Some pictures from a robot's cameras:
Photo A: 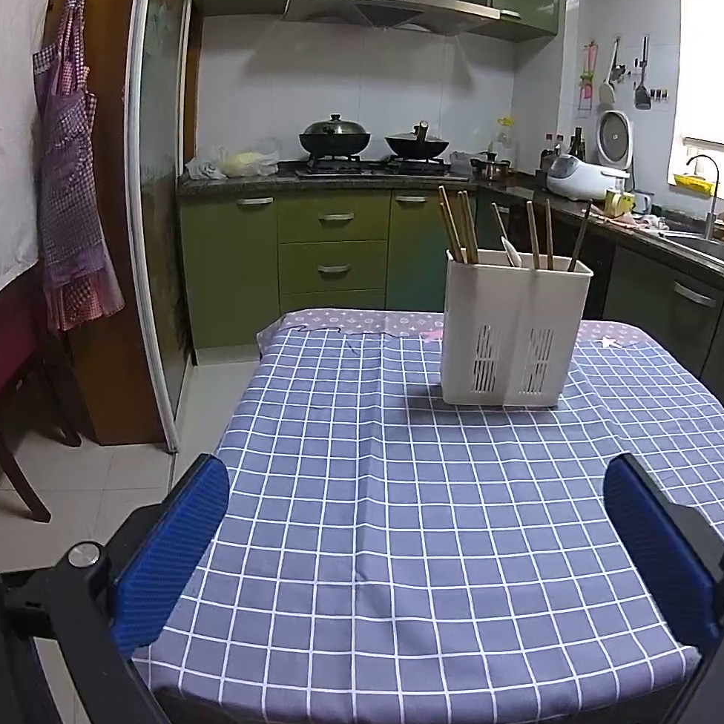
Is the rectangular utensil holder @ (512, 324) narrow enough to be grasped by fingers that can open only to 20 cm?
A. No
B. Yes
B
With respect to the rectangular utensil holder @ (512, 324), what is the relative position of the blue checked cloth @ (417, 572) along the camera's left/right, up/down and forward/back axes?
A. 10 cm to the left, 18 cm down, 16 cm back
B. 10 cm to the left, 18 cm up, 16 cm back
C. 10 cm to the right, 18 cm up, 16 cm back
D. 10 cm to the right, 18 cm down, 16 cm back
A
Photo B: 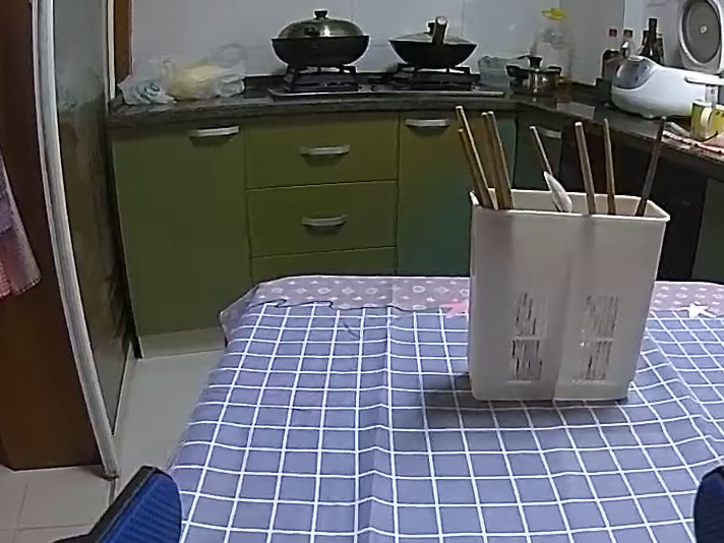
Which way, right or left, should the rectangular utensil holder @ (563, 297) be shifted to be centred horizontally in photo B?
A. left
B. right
A
